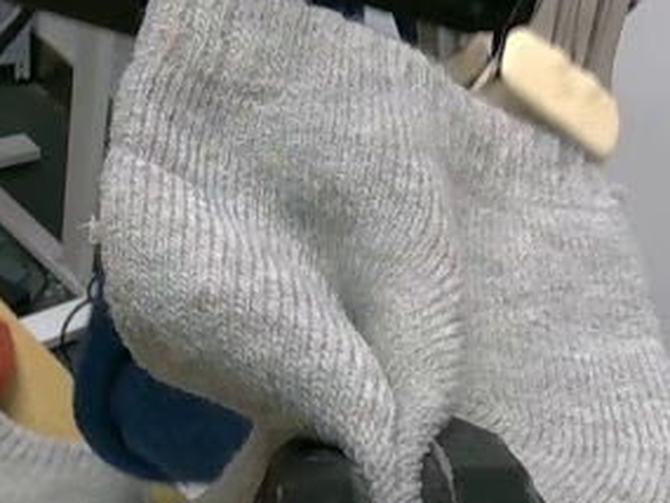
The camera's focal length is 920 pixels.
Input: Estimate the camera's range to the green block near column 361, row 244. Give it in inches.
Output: No green block in view.
Input: What depth would a depth sensor at the camera report for the spot at pixel column 595, row 229? Give it in inches.
Output: Approximately 5.1 inches.
